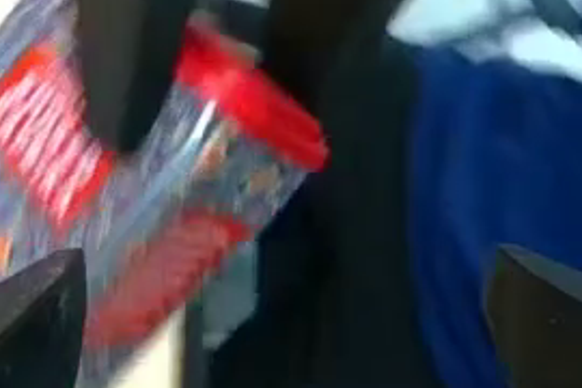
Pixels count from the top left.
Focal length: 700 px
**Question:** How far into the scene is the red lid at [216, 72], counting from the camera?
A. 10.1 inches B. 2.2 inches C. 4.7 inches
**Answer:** C

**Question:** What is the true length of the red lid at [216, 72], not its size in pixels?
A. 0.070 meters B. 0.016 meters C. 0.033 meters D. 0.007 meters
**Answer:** C

